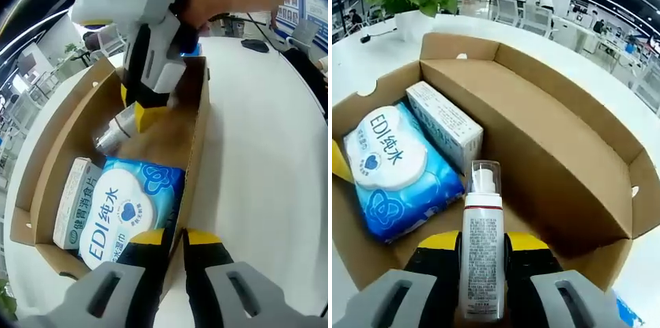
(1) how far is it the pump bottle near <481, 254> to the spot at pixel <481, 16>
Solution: 194 inches
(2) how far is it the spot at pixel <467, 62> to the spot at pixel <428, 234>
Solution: 9 inches
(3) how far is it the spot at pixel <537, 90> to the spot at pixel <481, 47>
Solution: 5 inches
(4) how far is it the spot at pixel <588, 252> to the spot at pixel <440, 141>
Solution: 8 inches
